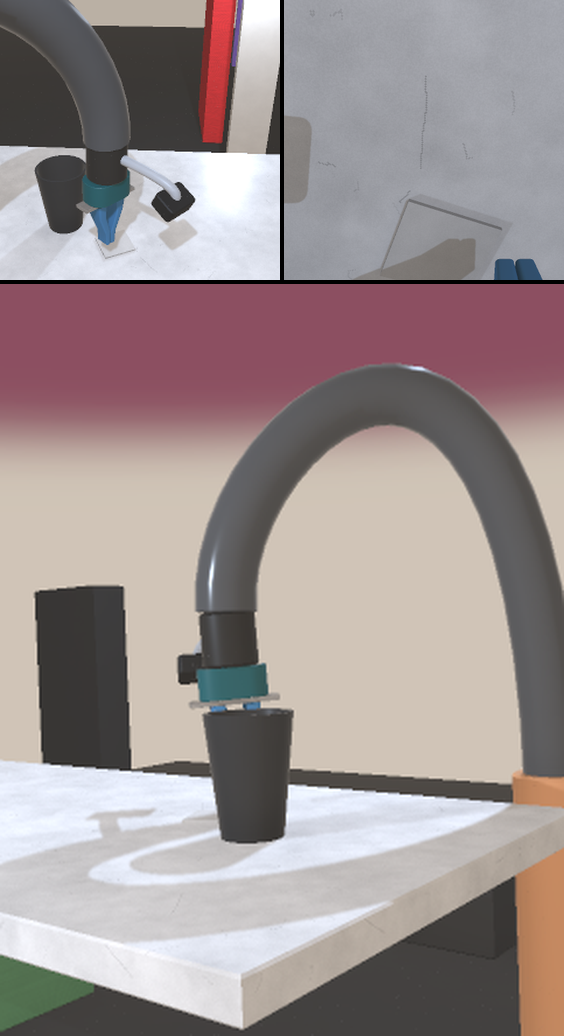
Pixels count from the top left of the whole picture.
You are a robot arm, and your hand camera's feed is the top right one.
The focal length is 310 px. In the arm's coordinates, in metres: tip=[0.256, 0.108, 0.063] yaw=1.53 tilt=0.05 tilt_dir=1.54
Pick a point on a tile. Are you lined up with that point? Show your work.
Tile: at (439, 249)
Going straight down, the gripper lands at: (496, 225)
Error right in the image ≈ -0.032 m
Error up in the image ≈ -0.012 m
Image right, in the arm's axes = (cos(yaw), sin(yaw)) = (cos(1.53), sin(1.53)) = (0.041, 0.999)
Image up, in the arm's axes = (-sin(yaw), cos(yaw)) = (-0.999, 0.041)
Move = error right · image right + error up · image up = -0.032 · (0.041, 0.999) + (-0.012) · (-0.999, 0.041) = (0.011, -0.032) m
Target = tip + move = (0.256, 0.108) + (0.011, -0.032) = (0.267, 0.076) m
Distance to move = √(0.011² + (-0.032)²) = 0.034 m
Lined up (within 0.02 m)? 0.034 ≥ 0.02, so no
